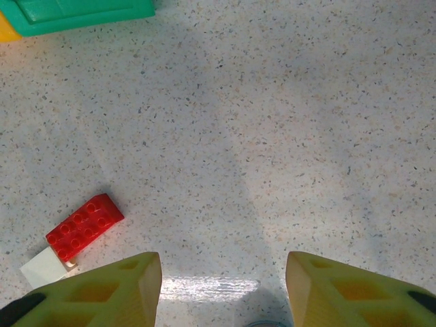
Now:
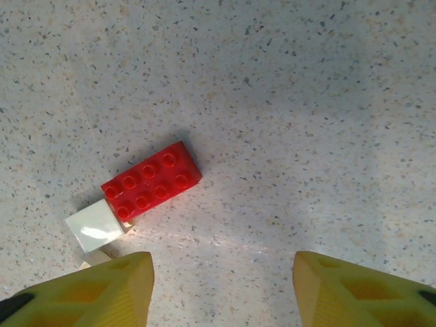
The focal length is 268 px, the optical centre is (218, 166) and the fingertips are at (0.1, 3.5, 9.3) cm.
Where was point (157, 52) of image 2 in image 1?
[80, 133]
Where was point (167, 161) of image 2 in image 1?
[91, 209]
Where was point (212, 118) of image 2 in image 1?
[125, 173]
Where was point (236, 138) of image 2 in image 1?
[144, 185]
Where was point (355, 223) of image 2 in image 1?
[244, 236]
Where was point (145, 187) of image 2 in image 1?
[77, 231]
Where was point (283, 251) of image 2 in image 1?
[195, 268]
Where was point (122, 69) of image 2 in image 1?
[57, 148]
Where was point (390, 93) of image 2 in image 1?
[243, 137]
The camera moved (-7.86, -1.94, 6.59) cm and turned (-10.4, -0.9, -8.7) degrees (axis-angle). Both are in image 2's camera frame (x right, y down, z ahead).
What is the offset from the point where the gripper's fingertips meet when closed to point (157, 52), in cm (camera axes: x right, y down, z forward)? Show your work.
Match in image 1: (80, 133)
Lens distortion: small
Without the rotation = (80, 133) rotated by (10.4, 0.9, 8.7) degrees = (89, 61)
Disparity in x = 89 - 157 = -68 px
Pixels from centre = 89 - 218 = -129 px
Depth = (focal length * move right - pixels from centre * move ahead) / disparity = (268 * (-7.86) - (-129) * 6.59) / (-68) = (-2106.48 - (-850.11)) / (-68) = -1256.37 / (-68) = 18.5 cm
Right of the camera: about -4.3 cm
Down from the camera: about -8.0 cm
From the fingertips = (right, down, depth) - fingertips = (-4.3, -8.0, 18.5) - (0.1, 3.5, 9.3) = (-4.4, -11.5, 9.2) cm
If I closed now, would that point be between the fingertips? no
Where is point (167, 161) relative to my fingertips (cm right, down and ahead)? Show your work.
Match in image 1: (91, 209)
Lens distortion: small
Without the rotation = (91, 209) rotated by (10.4, 0.9, 8.7) degrees = (96, 141)
Disparity in x = 96 - 167 = -71 px
Pixels from centre = 96 - 218 = -122 px
Depth = (focal length * move right - pixels from centre * move ahead) / disparity = (268 * (-7.86) - (-122) * 6.59) / (-71) = (-2106.48 - (-803.98)) / (-71) = -1302.5 / (-71) = 18.3 cm
Right of the camera = (x - centre x) * depth / focal length = (167 - 218) * 18.3 / 268 = -3.5 cm
Down from the camera = (y - centre y) * depth / focal length = (161 - 166) * 18.3 / 268 = -0.3 cm
From the fingertips = (right, down, depth) - fingertips = (-3.5, -0.3, 18.3) - (0.1, 3.5, 9.3) = (-3.6, -3.8, 9.0) cm
If I closed now, would that point be between the fingertips? no
